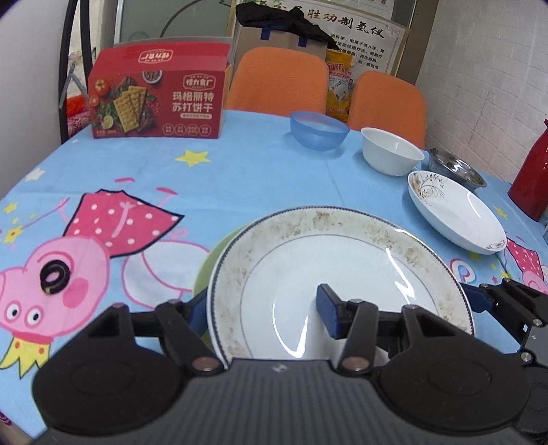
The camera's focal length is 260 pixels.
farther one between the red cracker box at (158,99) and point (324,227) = the red cracker box at (158,99)
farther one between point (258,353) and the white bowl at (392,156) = the white bowl at (392,156)
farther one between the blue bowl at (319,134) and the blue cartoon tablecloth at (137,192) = the blue bowl
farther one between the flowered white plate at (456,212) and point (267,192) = the flowered white plate at (456,212)
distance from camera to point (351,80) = 122 cm
